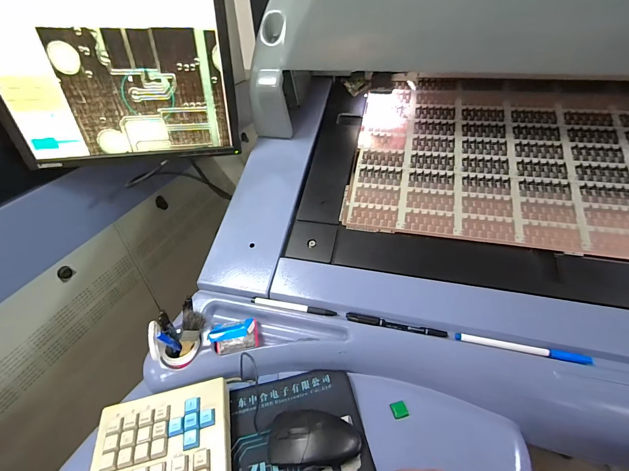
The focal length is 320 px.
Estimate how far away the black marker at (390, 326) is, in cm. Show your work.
Edge pixels: (345, 315), (447, 334)
Physical span across the line of sight ~ 14.8 cm
Span in pixels = sqrt((447 - 345)**2 + (334 - 315)**2) = 104 px
Distance from the camera = focal length * physical span / span in pixels = 320 * 14.8 / 104 = 45.5 cm
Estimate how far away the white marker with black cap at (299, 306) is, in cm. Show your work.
Edge pixels: (252, 300), (337, 314)
Physical span across the line of sight ~ 13.1 cm
Span in pixels = sqrt((337 - 252)**2 + (314 - 300)**2) = 86 px
Distance from the camera = focal length * physical span / span in pixels = 320 * 13.1 / 86 = 48.7 cm
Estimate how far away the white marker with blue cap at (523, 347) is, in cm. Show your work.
Edge pixels: (455, 335), (593, 361)
Physical span across the line of sight ~ 18.6 cm
Span in pixels = sqrt((593 - 455)**2 + (361 - 335)**2) = 140 px
Distance from the camera = focal length * physical span / span in pixels = 320 * 18.6 / 140 = 42.5 cm
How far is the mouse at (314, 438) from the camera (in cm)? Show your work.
Edge pixels: (268, 437), (362, 439)
Physical span across the line of sight ~ 11.6 cm
Span in pixels = sqrt((362 - 268)**2 + (439 - 437)**2) = 94 px
Distance from the camera = focal length * physical span / span in pixels = 320 * 11.6 / 94 = 39.5 cm
